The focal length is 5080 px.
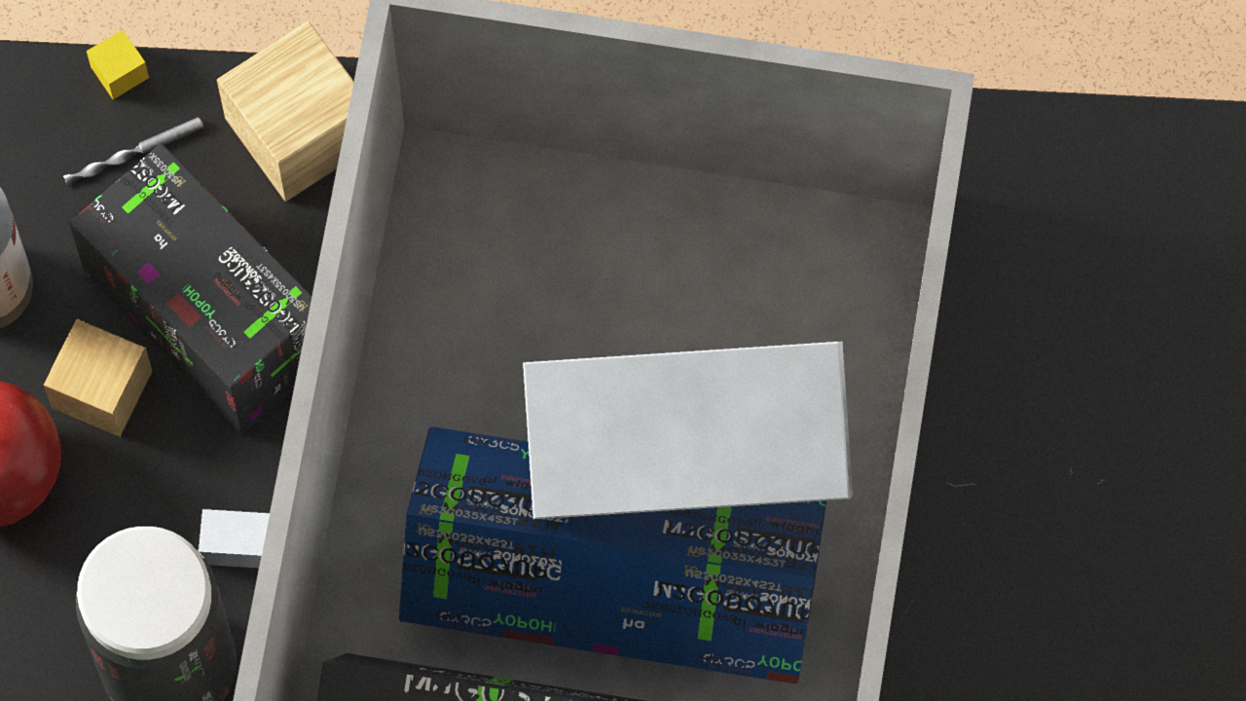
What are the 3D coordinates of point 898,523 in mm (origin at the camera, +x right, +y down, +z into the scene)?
(131, 82, 2419)

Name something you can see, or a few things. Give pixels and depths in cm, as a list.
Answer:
- cube (97, 378): 258.2 cm

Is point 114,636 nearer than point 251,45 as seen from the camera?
Yes

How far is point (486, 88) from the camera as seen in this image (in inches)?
102.04

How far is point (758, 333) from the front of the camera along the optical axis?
2.626 meters

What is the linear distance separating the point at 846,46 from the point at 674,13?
128 mm

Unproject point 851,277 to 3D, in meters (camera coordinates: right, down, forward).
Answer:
(0.118, -0.038, 2.636)

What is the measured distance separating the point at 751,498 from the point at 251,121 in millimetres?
353

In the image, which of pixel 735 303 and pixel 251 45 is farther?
pixel 251 45

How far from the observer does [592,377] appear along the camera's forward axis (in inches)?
96.58

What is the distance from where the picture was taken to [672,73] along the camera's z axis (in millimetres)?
2531

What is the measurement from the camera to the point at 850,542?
259.0 cm

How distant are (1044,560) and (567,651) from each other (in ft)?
0.813

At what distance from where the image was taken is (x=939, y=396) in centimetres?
261.8

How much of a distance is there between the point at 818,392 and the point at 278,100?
1.150 feet

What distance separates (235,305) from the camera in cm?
255.2

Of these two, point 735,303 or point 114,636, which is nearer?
point 114,636

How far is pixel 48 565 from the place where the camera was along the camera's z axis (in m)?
2.591
